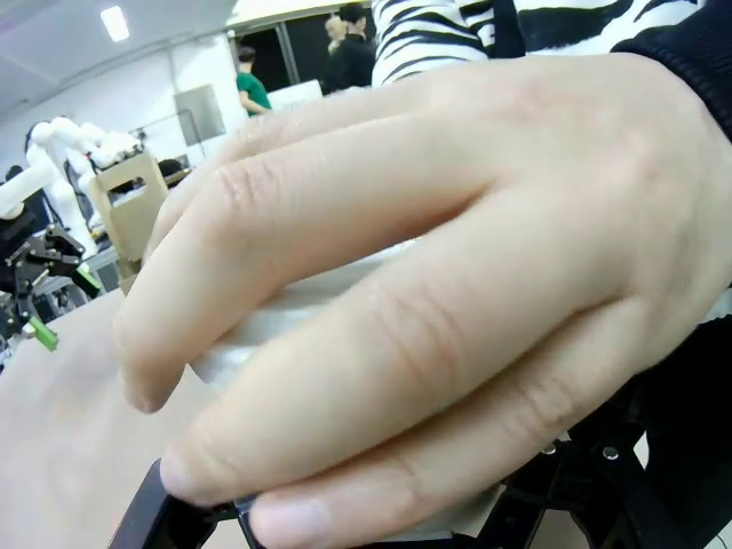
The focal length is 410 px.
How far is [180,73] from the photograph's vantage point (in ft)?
16.934

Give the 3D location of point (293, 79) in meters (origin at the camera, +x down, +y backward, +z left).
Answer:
(-3.150, -5.885, 1.132)

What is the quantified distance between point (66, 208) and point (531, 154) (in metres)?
2.178

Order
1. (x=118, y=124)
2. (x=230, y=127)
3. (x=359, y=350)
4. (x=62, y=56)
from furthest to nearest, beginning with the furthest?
(x=230, y=127)
(x=118, y=124)
(x=62, y=56)
(x=359, y=350)

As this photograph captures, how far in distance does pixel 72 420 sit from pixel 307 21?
6.876 meters

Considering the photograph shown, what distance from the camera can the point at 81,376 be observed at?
448 millimetres

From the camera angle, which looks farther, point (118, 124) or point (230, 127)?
point (230, 127)

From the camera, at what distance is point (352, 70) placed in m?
2.604

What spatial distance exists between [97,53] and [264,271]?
592.4 centimetres

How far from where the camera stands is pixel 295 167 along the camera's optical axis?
71 mm

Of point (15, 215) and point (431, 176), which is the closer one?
point (431, 176)

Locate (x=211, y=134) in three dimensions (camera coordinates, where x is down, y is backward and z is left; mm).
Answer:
(-2195, -5629, 2303)

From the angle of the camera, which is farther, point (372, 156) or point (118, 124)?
point (118, 124)

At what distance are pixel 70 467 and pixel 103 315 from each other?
15.23 inches

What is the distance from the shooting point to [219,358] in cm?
8.3

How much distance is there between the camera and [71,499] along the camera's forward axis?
0.260 meters

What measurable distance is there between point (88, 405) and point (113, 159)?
73.21 inches

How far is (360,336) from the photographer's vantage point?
6.5cm

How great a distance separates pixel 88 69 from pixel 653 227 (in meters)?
6.484

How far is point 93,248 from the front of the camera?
5.756ft

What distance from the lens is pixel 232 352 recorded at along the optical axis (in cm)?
8.2

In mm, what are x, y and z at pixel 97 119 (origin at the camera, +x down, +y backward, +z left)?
(-2330, -4764, 3841)

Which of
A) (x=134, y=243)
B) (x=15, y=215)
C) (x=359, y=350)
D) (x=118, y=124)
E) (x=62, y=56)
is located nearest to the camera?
(x=359, y=350)
